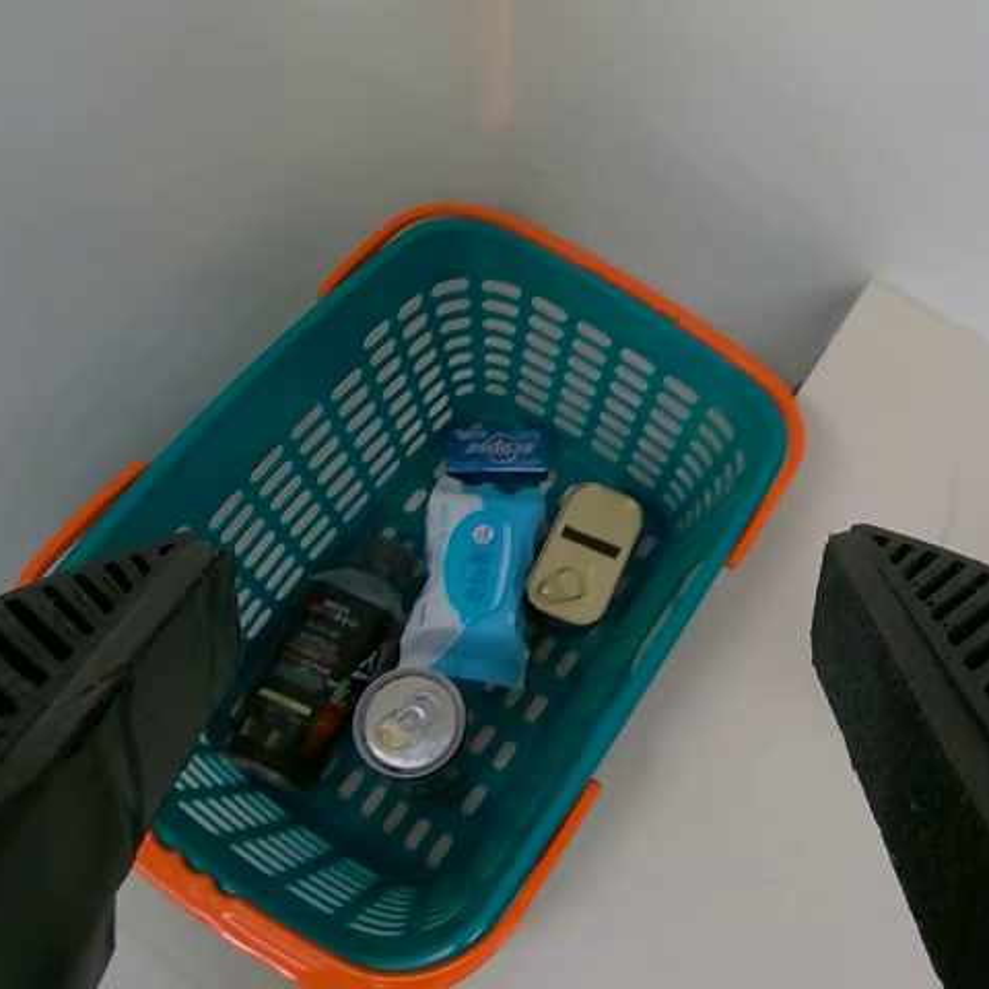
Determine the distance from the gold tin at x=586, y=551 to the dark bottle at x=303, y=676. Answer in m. roughly 0.198 m
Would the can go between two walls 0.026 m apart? nope
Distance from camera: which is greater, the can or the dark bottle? the dark bottle
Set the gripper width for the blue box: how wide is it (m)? roughly 0.043 m
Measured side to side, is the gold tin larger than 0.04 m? yep
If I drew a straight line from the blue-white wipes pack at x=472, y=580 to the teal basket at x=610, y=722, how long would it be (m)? roughly 0.192 m
